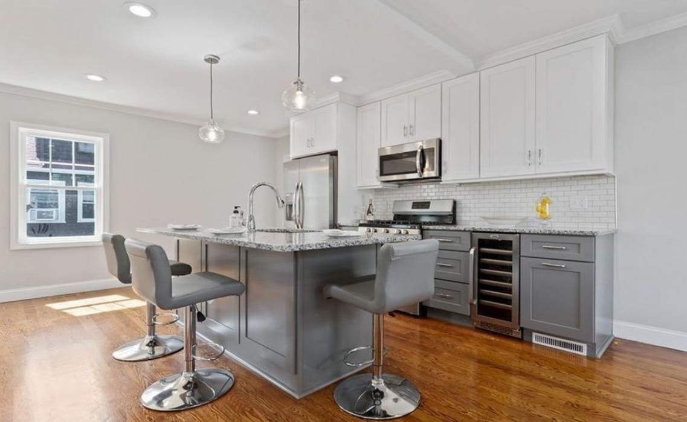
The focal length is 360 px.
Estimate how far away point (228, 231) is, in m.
2.592
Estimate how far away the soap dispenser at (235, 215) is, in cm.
311.5
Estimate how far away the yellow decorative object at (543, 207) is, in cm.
327.5
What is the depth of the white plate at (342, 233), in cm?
233.6
